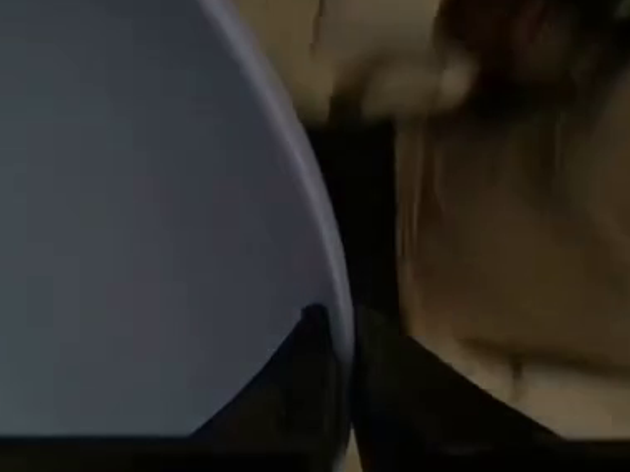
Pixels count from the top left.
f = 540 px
What's the depth of the point at (474, 393) in this frame? Measure in millimeters. A rough figure will do. Say it as you would aloud. Sixty-nine millimetres
Please report the distance between the lens and the point at (449, 398). Measure in millimeters. A rough figure will do. Say it as you would aloud. Sixty-seven millimetres
Who's closer to the camera, the point at (193, 419) or the point at (476, 401)? The point at (476, 401)
